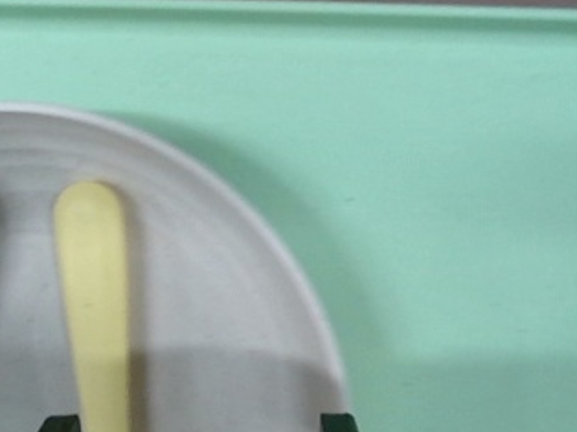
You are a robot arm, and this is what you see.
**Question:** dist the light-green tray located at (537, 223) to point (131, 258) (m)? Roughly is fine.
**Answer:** 0.12

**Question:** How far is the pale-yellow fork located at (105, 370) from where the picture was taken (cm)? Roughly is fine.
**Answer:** 22

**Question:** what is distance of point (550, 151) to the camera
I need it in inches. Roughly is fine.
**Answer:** 9

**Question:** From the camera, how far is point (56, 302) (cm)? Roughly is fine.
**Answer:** 22

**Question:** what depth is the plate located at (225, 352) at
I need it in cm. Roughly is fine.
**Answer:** 22

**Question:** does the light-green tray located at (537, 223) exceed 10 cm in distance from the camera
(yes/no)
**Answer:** yes

